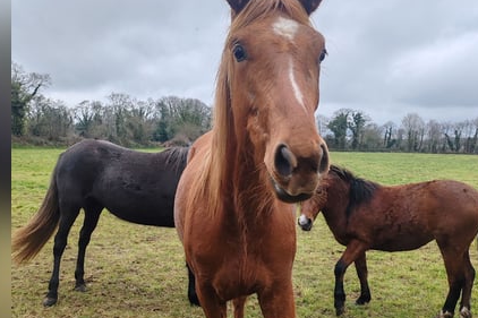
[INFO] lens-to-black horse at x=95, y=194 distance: 4.1 meters.
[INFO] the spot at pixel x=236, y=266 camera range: 1.9 meters.
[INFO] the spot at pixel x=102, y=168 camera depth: 4.1 meters.
